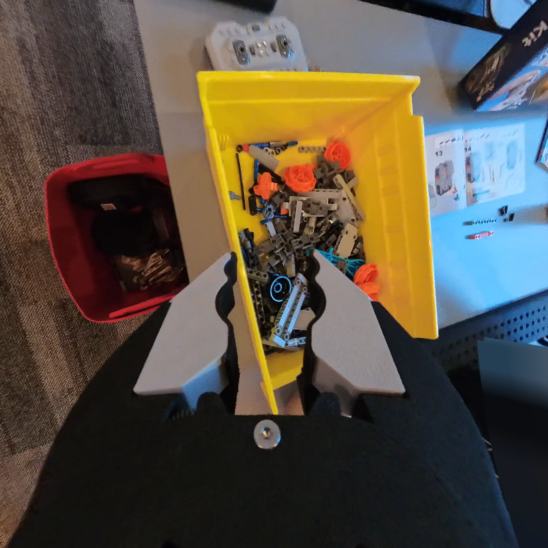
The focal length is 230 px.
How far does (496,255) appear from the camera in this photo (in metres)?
0.46

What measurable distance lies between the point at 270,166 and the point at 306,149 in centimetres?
5.5

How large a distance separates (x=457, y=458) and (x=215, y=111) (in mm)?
247

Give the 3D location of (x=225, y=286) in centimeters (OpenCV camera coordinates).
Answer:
(-2.1, 0.6, 10.2)

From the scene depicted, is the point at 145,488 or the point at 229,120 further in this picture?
the point at 229,120

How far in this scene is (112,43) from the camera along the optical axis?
0.77m

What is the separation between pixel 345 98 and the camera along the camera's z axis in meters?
0.22

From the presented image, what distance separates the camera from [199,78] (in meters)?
0.16

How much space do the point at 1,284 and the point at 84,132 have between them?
56.3cm

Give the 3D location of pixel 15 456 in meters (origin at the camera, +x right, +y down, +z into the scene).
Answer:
(-0.898, 0.632, 0.798)

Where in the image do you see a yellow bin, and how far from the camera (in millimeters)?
[397, 207], 271 millimeters

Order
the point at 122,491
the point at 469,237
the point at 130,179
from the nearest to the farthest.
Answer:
the point at 122,491, the point at 469,237, the point at 130,179

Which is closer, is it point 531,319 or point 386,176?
point 386,176

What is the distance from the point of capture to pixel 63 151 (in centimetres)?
75.5

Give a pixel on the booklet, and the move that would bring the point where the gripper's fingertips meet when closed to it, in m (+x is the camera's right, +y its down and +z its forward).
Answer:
[474, 166], offset (0.347, -0.172, 0.245)

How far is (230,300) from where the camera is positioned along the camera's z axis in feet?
0.35

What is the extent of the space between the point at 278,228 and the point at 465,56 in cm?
43.5

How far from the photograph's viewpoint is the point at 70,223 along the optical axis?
0.65 m

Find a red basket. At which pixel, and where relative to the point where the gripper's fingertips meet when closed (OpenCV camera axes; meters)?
[74,237], offset (-0.566, -0.090, 0.500)

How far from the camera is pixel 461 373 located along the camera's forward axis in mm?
429
